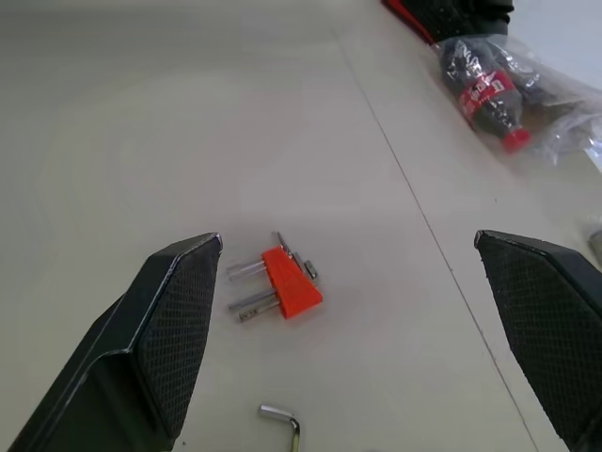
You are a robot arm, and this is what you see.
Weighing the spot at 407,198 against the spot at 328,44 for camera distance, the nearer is the spot at 407,198.
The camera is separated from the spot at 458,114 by forty-nine centimetres.
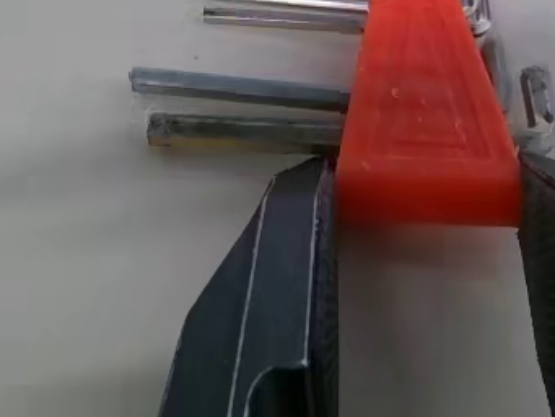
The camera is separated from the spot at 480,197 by nine centimetres.
